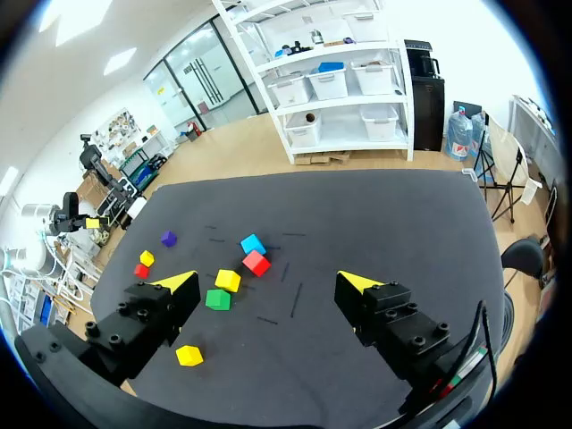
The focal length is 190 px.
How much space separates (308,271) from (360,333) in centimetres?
22.1

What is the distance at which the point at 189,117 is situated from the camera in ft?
12.568

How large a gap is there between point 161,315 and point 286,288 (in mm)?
243

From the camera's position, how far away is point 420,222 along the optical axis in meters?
0.249

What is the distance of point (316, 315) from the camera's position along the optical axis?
0.232 metres

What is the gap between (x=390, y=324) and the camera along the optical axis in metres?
0.052

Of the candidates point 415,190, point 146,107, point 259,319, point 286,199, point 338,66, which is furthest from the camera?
point 146,107

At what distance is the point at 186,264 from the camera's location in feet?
1.313

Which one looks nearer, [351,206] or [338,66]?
[351,206]

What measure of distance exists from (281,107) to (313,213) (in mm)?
1318

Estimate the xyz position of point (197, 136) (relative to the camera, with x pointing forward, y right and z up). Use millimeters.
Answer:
(4053, -1833, 1741)

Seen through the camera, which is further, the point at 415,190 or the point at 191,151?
the point at 191,151

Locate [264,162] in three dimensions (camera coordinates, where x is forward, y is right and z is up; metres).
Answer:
(2.015, -0.101, 0.505)

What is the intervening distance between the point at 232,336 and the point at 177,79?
4604 millimetres

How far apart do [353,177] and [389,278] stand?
0.233 m

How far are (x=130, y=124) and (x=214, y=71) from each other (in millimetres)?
2298

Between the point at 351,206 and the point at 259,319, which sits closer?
the point at 259,319

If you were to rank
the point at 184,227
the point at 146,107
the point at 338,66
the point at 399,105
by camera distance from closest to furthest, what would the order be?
1. the point at 184,227
2. the point at 338,66
3. the point at 399,105
4. the point at 146,107

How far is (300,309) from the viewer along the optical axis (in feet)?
0.810

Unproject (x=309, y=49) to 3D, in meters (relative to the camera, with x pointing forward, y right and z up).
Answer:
(1.015, 0.263, 1.184)

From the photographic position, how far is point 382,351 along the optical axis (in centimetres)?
4.9

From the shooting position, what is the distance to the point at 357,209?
1.065 ft

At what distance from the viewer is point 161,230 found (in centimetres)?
55.7
